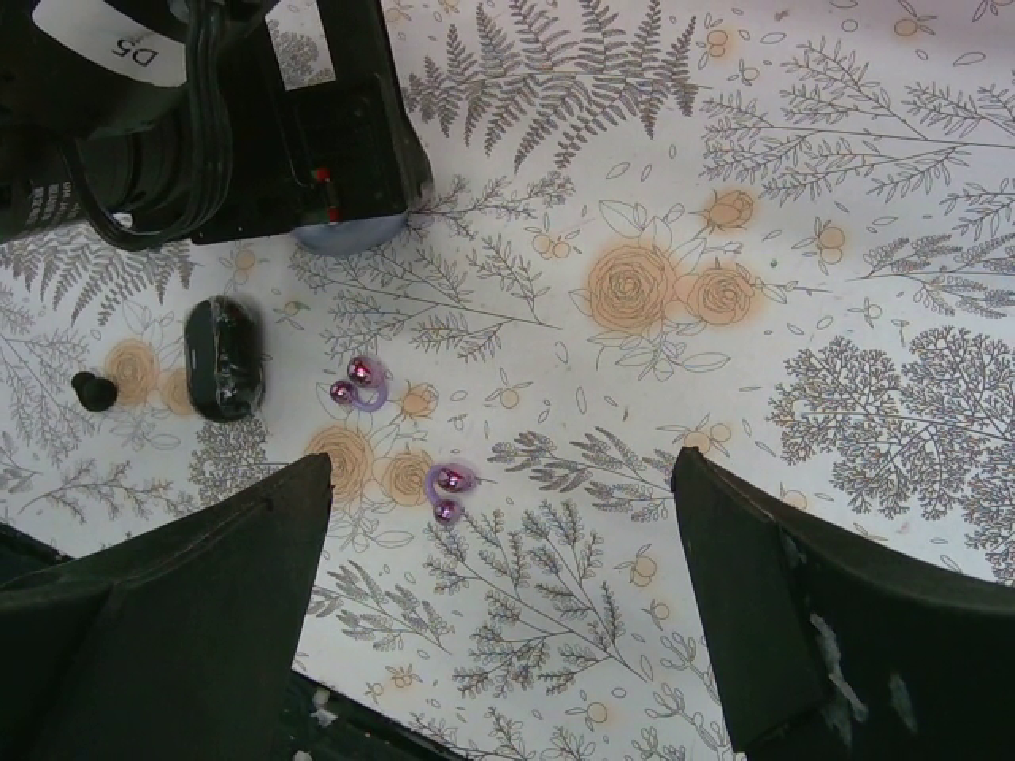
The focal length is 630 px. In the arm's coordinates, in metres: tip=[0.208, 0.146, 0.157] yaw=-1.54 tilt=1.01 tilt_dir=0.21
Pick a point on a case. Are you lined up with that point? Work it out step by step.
Case: at (341, 238)
Where the gripper would land, going straight down: (591, 462)
Error right in the image ≈ -0.117 m
Error up in the image ≈ 0.108 m
Image right, in the arm's axes = (cos(yaw), sin(yaw)) = (cos(-1.54), sin(-1.54)) = (0.031, -1.000)
Image up, in the arm's axes = (-sin(yaw), cos(yaw)) = (1.000, 0.031)
Move = error right · image right + error up · image up = -0.117 · (0.031, -1.000) + 0.108 · (1.000, 0.031) = (0.104, 0.120) m
Target = tip + move = (0.208, 0.146) + (0.104, 0.120) = (0.312, 0.266) m
Distance to move = √(0.104² + 0.120²) = 0.159 m
Lined up (within 0.02 m)? 0.159 ≥ 0.02, so no
